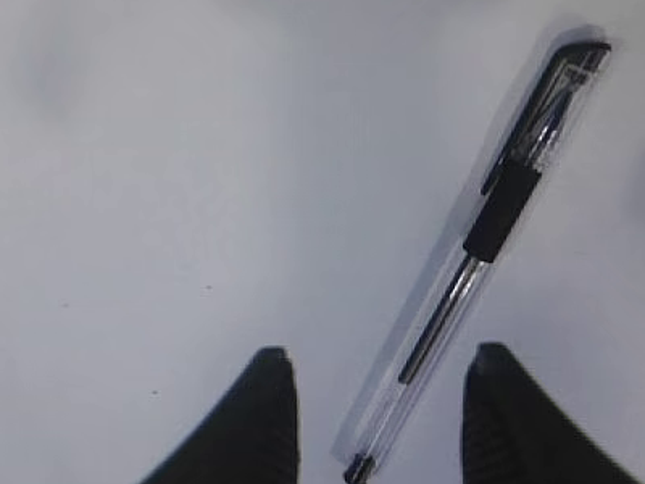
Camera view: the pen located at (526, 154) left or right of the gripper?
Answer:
right
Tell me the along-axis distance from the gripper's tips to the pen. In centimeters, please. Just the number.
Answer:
10.3
